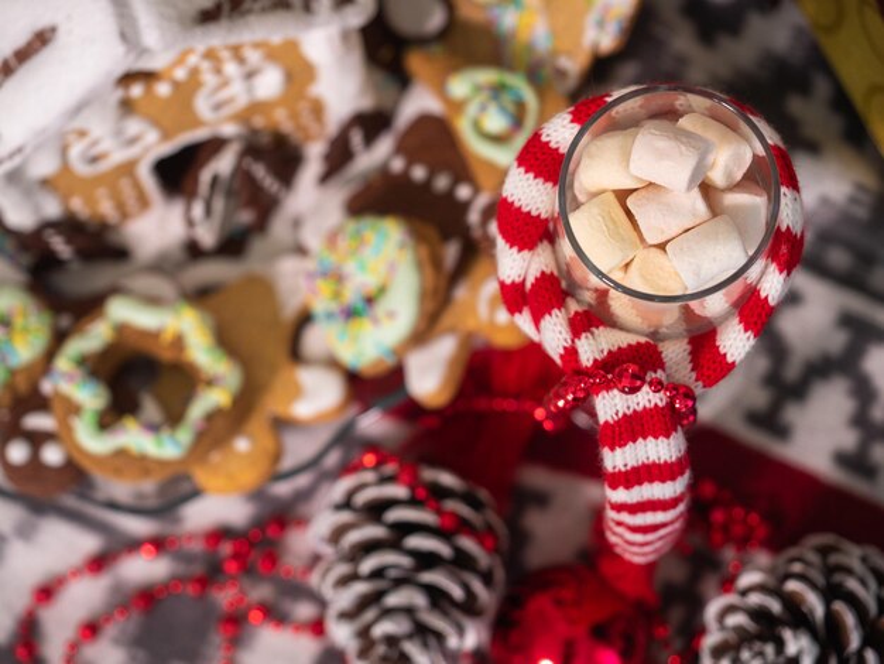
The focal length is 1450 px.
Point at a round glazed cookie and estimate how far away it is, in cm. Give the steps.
Pixel: (126, 431)
Edge pixels: (57, 417), (235, 360)
Span in the image = sqrt((235 - 57)^2 + (417 - 360)^2) = 187 px
Real span: about 7.9 cm
Depth = focal length * real span / span in the image = 1450 * 7.9 / 187 = 61.3 cm
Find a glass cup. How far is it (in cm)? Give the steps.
Pixel: (647, 303)
Edge pixels: (647, 334), (681, 85)
Span in the image = sqrt((681 - 647)^2 + (334 - 85)^2) = 251 px
Real span: about 8.2 cm
Depth = focal length * real span / span in the image = 1450 * 8.2 / 251 = 47.4 cm
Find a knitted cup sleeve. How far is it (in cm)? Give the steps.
Pixel: (607, 348)
Edge pixels: (574, 106), (675, 538)
Span in the image = sqrt((675 - 574)^2 + (538 - 106)^2) = 444 px
Real span: about 14.5 cm
Depth = focal length * real span / span in the image = 1450 * 14.5 / 444 = 47.4 cm
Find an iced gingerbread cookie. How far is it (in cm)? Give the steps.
Pixel: (264, 387)
Edge pixels: (256, 486), (270, 286)
Span in the image = sqrt((270 - 256)^2 + (486 - 286)^2) = 200 px
Real span: about 8.8 cm
Depth = focal length * real span / span in the image = 1450 * 8.8 / 200 = 63.8 cm
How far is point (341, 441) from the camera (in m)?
0.659
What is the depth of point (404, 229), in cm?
61.3
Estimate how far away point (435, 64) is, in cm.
63.6
